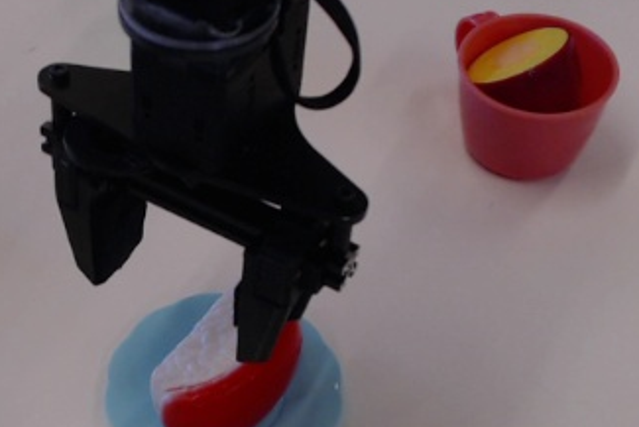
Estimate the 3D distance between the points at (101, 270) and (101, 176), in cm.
4.0
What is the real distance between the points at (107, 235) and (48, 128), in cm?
3.7
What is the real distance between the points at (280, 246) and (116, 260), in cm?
7.9
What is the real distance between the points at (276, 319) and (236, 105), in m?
0.063
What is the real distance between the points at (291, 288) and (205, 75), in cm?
6.4
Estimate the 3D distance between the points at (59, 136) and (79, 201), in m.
0.020
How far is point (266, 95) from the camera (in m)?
0.318
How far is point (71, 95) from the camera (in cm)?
33.6
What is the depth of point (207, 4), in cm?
27.6
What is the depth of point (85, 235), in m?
0.358
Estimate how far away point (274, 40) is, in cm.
30.8
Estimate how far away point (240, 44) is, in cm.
28.3
